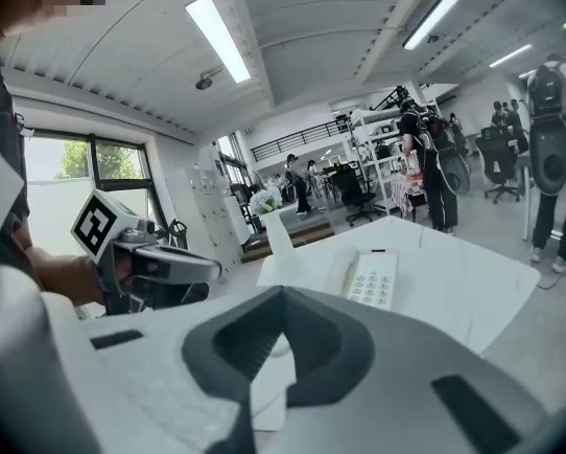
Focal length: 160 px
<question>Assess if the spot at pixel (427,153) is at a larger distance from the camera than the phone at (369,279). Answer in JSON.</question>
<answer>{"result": true}</answer>
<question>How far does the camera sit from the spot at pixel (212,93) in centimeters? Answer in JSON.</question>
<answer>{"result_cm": 184.6}</answer>
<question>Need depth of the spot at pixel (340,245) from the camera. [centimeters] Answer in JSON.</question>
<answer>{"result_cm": 66.6}</answer>
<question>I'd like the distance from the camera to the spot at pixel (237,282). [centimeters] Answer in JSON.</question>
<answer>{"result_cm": 230.1}</answer>
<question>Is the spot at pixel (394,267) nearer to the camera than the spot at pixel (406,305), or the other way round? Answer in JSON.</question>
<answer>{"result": "spot at pixel (406,305)"}</answer>
